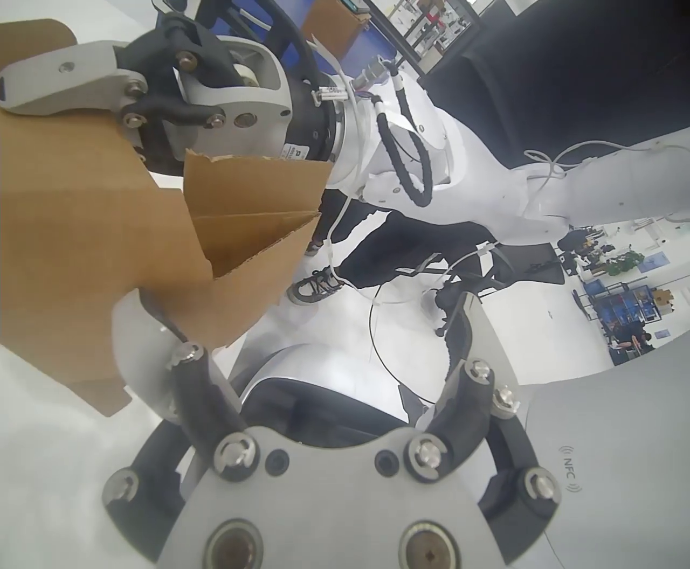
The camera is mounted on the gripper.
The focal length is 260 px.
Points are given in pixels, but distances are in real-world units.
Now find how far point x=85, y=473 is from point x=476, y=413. 11.1 inches
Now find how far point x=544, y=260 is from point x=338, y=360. 54.9 inches
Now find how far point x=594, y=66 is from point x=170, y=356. 27.5 inches
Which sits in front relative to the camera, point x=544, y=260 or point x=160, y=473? point x=160, y=473
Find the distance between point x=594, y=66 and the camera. 14.9 inches
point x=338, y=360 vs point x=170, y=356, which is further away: point x=338, y=360
